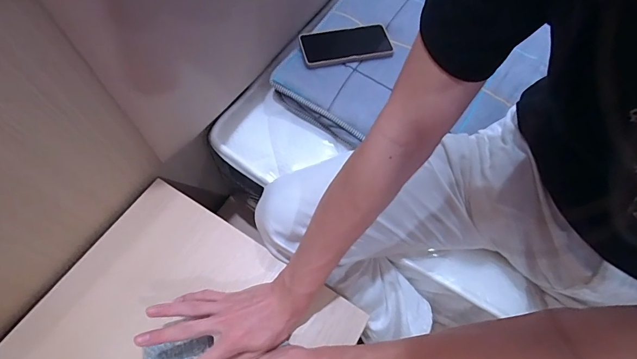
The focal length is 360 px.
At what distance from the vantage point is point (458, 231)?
1.703 ft

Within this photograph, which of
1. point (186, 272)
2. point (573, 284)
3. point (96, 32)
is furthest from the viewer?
point (186, 272)

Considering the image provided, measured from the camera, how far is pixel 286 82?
63.8 cm

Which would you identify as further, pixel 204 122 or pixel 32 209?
pixel 204 122

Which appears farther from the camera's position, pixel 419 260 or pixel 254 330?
pixel 419 260

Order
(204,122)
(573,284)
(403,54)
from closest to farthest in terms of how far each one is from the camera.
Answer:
(573,284), (204,122), (403,54)

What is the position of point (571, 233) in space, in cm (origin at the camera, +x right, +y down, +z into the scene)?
(30.6, 6.5, 44.0)

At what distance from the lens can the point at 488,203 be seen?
482 mm

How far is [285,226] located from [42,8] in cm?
35.2

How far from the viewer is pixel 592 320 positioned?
10.94 inches

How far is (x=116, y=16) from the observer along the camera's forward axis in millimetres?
379

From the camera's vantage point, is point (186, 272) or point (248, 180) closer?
point (186, 272)

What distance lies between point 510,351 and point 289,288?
0.810 feet

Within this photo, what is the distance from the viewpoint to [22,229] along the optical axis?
44.8 centimetres

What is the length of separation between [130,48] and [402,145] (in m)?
0.325

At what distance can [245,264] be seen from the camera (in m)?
0.533

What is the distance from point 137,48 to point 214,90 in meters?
0.160

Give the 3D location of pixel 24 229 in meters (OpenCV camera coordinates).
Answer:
(-0.365, 0.062, 0.451)

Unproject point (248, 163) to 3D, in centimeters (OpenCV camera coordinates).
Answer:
(-12.1, -2.7, 62.9)

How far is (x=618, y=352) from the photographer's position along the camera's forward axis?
0.255 meters

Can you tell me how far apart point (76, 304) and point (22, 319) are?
77mm

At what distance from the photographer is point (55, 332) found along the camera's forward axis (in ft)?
1.587

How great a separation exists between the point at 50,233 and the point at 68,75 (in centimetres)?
22.2
